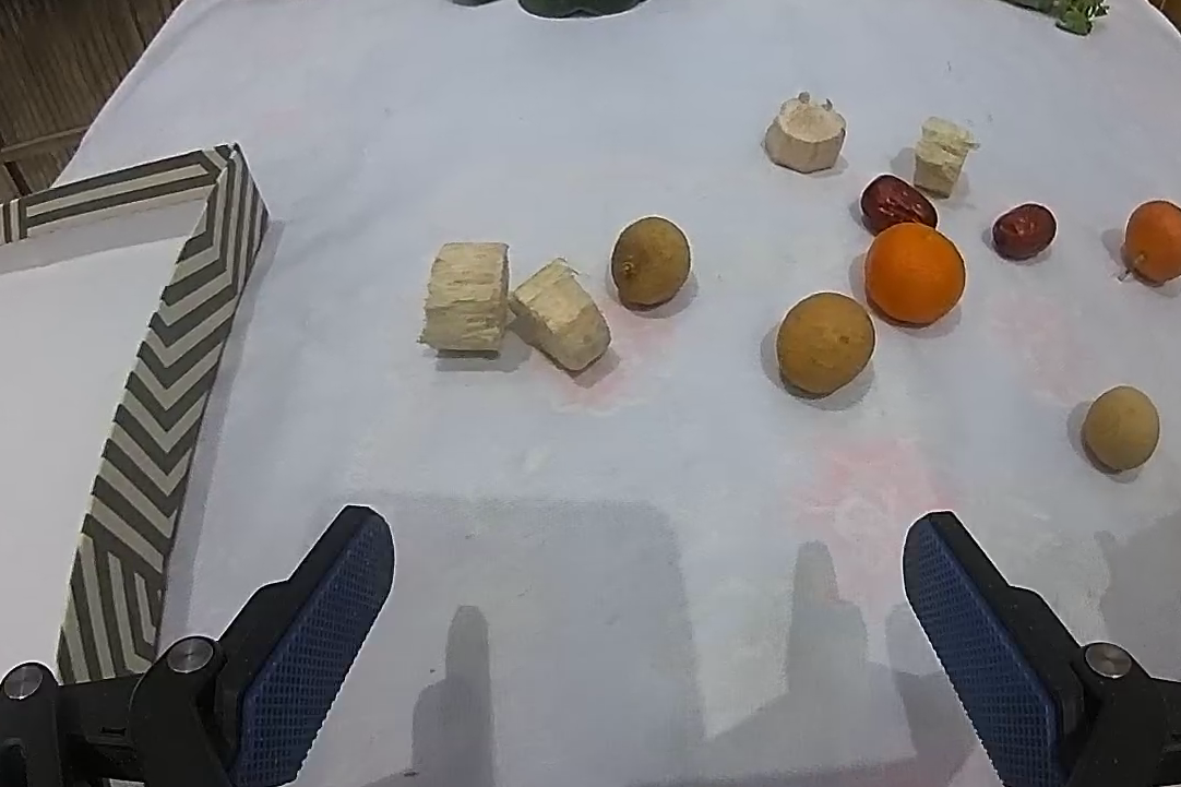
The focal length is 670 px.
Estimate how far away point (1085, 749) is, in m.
0.052
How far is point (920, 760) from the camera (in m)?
0.123
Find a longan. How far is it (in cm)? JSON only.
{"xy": [825, 345], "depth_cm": 17.0}
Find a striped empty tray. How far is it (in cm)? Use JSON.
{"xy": [145, 395], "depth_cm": 14.1}
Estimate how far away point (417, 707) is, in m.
0.129
